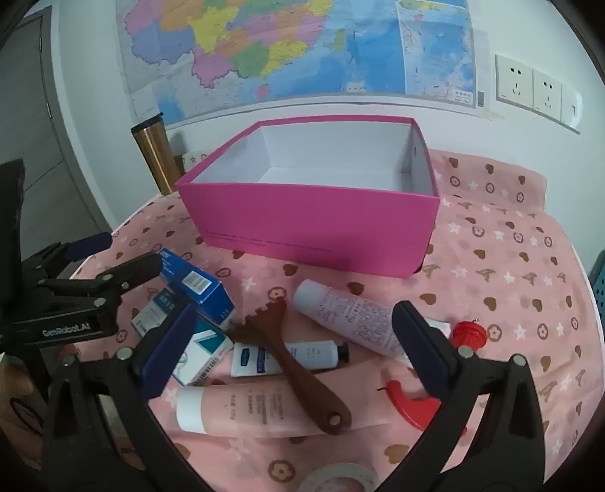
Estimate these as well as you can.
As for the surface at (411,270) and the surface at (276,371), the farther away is the surface at (411,270).
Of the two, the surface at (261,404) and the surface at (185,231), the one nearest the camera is the surface at (261,404).
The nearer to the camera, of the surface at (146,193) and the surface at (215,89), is the surface at (215,89).
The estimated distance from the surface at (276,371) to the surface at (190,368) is 77 mm.
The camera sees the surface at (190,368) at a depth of 166 mm.
